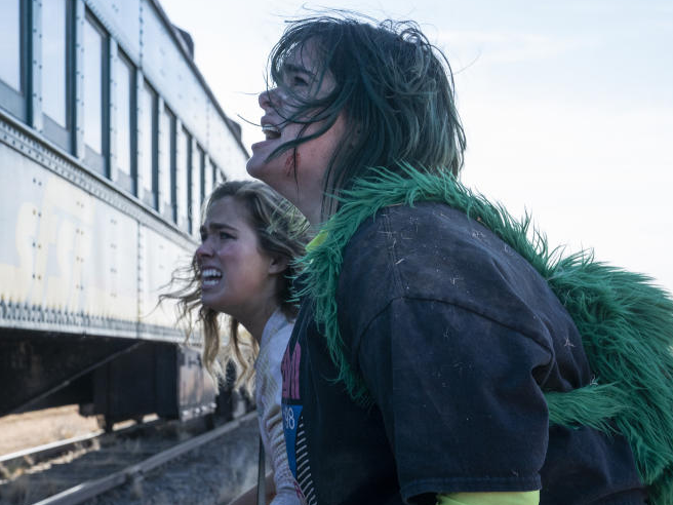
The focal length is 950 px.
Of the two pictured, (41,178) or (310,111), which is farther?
(41,178)

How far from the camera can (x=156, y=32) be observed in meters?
8.14

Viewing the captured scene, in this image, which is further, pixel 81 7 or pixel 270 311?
pixel 81 7

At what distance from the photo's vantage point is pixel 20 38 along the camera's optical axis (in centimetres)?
500

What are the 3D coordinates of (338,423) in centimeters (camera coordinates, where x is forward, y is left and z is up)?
(128, 0, -23)

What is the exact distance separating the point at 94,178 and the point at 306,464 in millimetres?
4996

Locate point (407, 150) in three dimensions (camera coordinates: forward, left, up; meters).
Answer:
(1.48, -0.11, 0.16)

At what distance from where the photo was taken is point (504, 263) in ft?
3.99

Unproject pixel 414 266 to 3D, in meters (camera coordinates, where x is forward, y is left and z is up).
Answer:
(1.15, -0.09, -0.02)

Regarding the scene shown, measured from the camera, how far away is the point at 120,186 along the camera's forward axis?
693cm

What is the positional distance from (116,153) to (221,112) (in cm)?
498

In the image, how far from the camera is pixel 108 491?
25.0 ft

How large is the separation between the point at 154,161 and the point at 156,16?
121 cm

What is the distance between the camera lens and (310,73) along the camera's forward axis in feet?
5.07

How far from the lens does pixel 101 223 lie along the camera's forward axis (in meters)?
6.19

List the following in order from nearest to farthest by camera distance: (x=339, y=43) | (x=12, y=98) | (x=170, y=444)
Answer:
(x=339, y=43) → (x=12, y=98) → (x=170, y=444)

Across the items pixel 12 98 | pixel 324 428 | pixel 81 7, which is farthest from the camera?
pixel 81 7

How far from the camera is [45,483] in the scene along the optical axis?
25.8 ft

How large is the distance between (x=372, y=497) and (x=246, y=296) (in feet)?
4.74

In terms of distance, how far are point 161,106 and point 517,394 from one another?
7.63 metres

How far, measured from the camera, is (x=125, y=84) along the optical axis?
7244mm

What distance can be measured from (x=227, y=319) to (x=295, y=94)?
2466 millimetres

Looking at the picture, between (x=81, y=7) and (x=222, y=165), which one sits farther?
(x=222, y=165)
